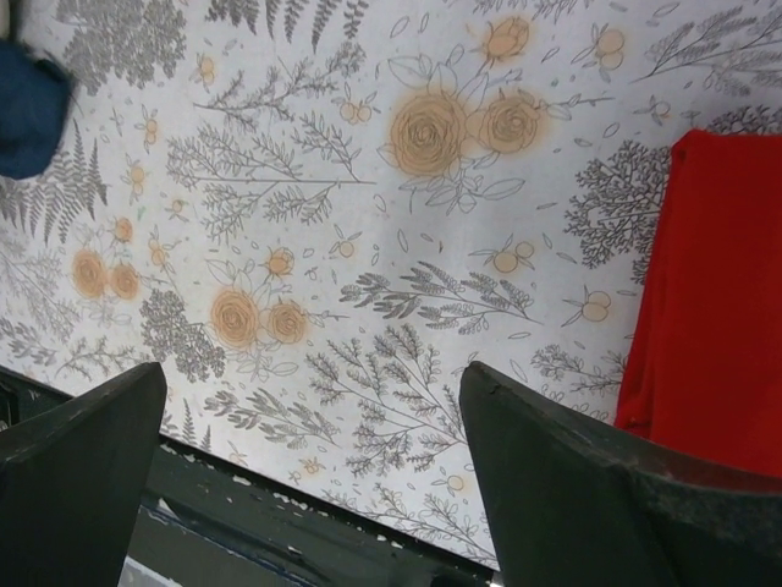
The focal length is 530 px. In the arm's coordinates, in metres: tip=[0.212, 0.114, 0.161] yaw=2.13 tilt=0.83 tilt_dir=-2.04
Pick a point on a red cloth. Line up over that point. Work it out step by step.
Red cloth: pixel (723, 388)
Going straight down, the gripper lands at: (456, 286)
Gap right in the image: about 0.115 m
Gap up in the image: about -0.027 m
Image right, in the arm's axes = (cos(yaw), sin(yaw)) = (cos(2.13), sin(2.13)) = (-0.531, 0.848)
Image up, in the arm's axes = (-sin(yaw), cos(yaw)) = (-0.848, -0.531)
Move = gap right * image right + gap up * image up = 0.115 * (-0.531, 0.848) + (-0.027) * (-0.848, -0.531) = (-0.038, 0.112) m
Target = tip + move = (0.212, 0.114) + (-0.038, 0.112) = (0.174, 0.226) m
Distance to move = sqrt((-0.038)^2 + 0.112^2) = 0.118 m
Lined up before the move (within 0.02 m)? 0.118 >= 0.02, so no
